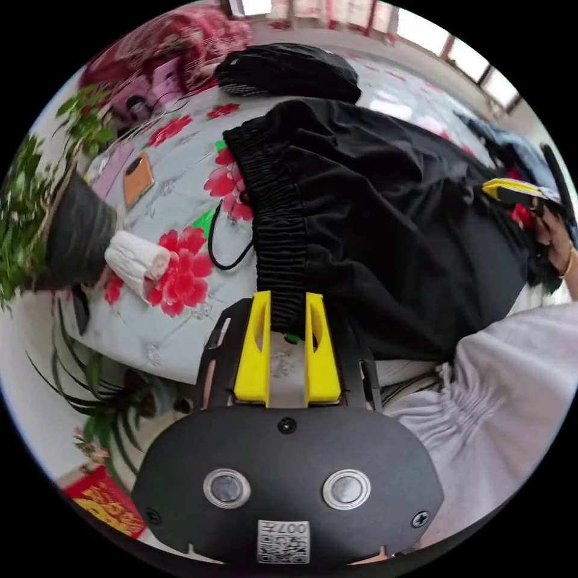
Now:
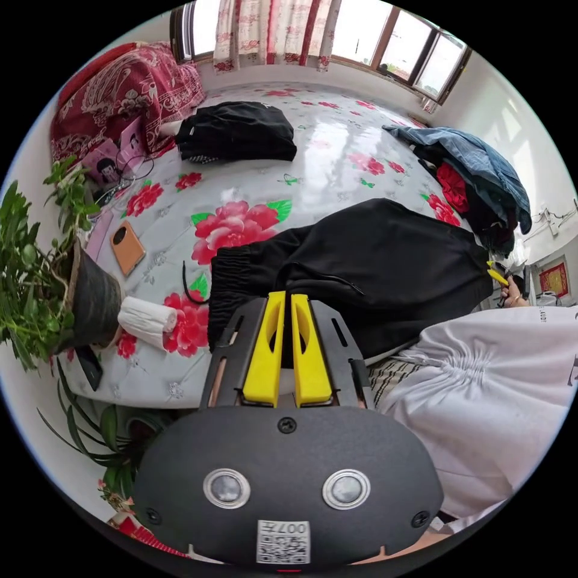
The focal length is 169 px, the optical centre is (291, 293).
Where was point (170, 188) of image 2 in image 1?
[200, 118]
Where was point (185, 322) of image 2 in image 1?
[176, 269]
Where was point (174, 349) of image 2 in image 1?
[158, 303]
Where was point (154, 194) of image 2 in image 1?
[181, 125]
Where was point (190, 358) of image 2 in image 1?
[173, 318]
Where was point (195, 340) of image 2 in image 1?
[183, 295]
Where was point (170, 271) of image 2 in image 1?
[175, 203]
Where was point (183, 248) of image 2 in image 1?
[197, 176]
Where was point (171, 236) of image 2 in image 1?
[187, 164]
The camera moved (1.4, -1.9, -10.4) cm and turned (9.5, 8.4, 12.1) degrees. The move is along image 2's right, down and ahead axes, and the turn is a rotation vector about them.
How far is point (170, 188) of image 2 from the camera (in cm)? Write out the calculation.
In image 1: (200, 118)
Lens distortion: too large to triangulate
Depth by eye ≈ 36.0 cm
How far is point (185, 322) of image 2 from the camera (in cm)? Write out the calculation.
In image 1: (176, 269)
Lens distortion: too large to triangulate
Depth by eye ≈ 28.3 cm
